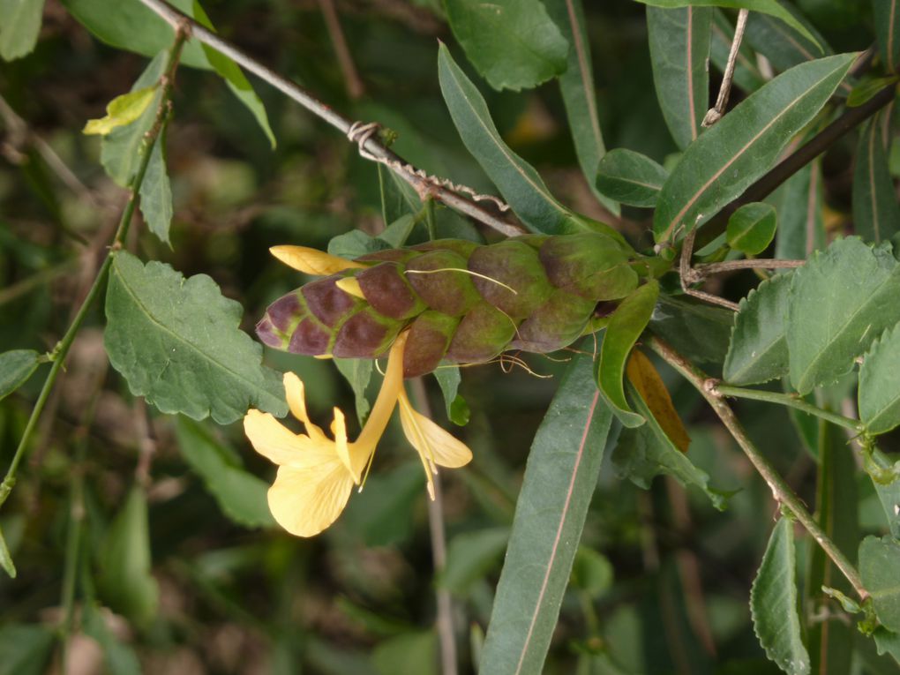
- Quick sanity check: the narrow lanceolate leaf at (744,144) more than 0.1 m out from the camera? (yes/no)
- yes
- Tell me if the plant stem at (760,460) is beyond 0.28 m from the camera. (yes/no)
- no
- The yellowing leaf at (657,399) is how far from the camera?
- About 0.223 m from the camera.
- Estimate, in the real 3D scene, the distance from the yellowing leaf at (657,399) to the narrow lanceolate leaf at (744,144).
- It comes to 0.047 m.
